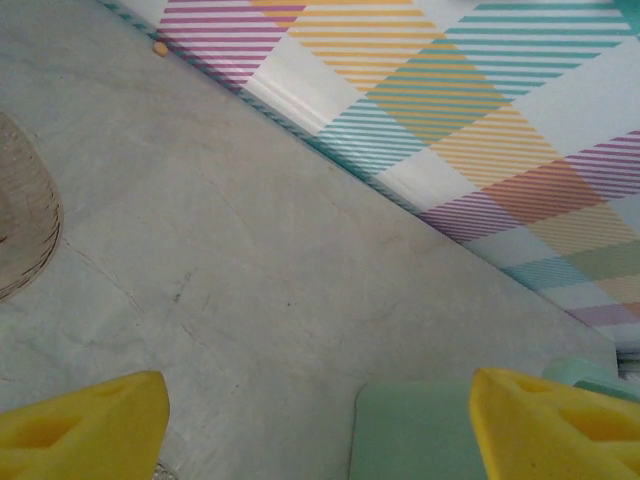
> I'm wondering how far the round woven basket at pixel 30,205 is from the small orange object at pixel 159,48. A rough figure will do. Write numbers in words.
Eighteen centimetres
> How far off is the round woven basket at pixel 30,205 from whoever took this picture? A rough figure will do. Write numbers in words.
Twenty-six centimetres
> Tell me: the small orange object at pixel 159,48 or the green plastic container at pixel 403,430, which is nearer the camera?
The green plastic container
